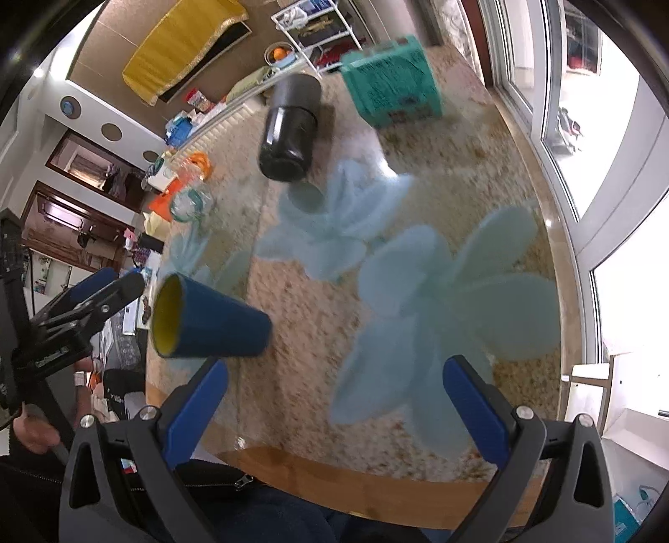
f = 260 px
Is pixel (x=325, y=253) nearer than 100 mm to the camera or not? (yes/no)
No
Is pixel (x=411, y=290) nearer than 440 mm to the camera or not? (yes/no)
Yes
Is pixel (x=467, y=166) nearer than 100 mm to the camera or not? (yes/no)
No
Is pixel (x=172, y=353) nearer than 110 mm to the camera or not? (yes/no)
No
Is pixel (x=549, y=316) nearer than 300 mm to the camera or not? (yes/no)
Yes
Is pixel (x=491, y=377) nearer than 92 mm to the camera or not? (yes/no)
No
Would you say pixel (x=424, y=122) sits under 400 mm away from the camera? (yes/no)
Yes
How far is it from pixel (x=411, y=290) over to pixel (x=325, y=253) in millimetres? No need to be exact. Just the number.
96
